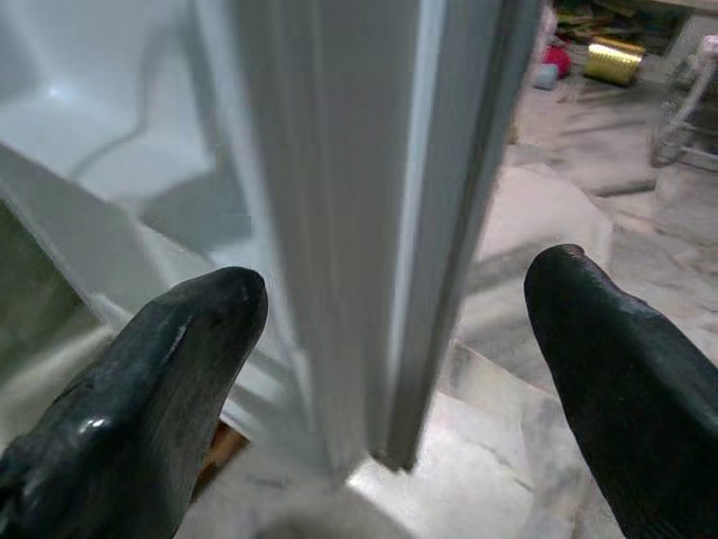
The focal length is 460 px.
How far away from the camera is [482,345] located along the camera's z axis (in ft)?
3.041

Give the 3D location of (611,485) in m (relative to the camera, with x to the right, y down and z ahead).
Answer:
(0.040, 0.035, 0.071)

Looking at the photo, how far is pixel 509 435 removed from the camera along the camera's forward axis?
2.665ft

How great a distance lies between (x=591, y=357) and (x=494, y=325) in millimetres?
924

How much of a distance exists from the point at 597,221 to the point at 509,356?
0.508m

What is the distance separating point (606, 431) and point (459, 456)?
790mm

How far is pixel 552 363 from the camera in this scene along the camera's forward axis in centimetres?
9.1

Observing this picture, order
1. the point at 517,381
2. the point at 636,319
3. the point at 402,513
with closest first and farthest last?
the point at 636,319 < the point at 402,513 < the point at 517,381

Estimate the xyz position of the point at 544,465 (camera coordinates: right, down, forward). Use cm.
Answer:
(32.0, 34.7, 78.1)

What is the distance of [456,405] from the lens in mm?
844

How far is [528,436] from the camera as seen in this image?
812 millimetres

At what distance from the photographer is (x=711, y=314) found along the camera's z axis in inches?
38.74

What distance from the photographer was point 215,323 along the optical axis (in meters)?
0.078

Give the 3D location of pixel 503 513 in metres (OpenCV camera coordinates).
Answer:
(0.233, 0.403, 0.731)

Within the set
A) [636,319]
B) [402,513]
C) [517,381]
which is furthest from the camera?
[517,381]

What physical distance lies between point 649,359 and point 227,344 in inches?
2.65

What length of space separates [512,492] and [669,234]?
2.658 feet

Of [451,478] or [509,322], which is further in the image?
[509,322]

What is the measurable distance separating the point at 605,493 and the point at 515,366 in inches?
34.79

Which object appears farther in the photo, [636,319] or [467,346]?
[467,346]

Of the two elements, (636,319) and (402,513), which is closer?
(636,319)

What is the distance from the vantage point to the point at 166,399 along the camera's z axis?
61 millimetres

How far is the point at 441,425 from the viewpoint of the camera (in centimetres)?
82.1
